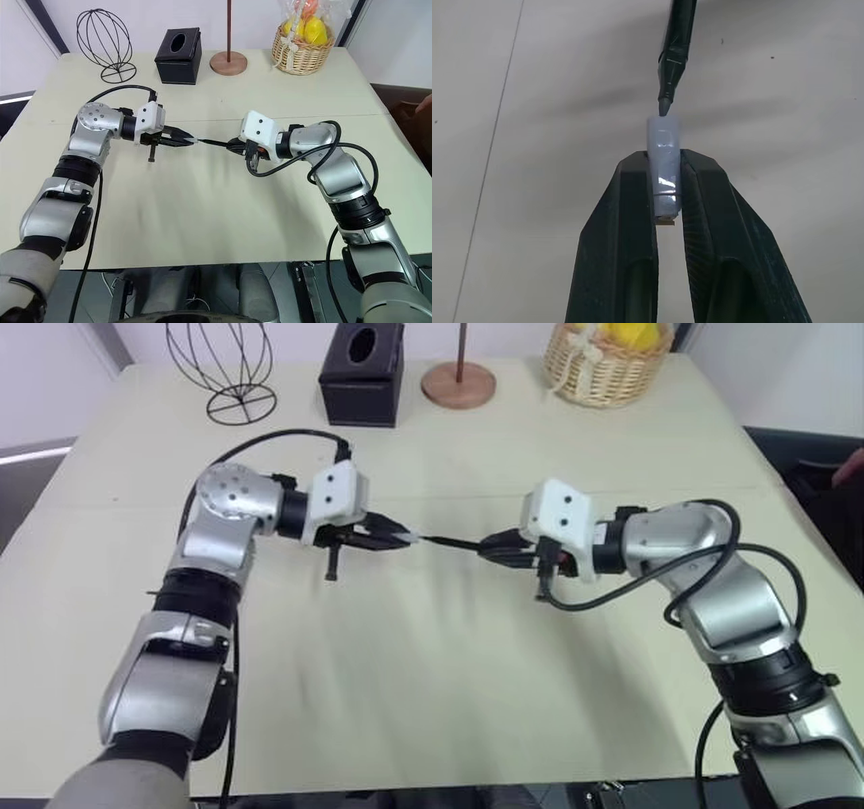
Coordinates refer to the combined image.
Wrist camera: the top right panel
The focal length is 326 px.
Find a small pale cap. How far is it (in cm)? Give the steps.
Pixel: (664, 153)
Endpoints: (661, 116), (668, 218)
Apparent span = sqrt((668 - 661)^2 + (218 - 116)^2) = 102 px
Real span: about 3.1 cm
Depth = focal length * real span / apparent span = 326 * 3.1 / 102 = 9.9 cm
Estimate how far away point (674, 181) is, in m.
0.091
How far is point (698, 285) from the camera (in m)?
0.069
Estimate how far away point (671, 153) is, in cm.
9.4
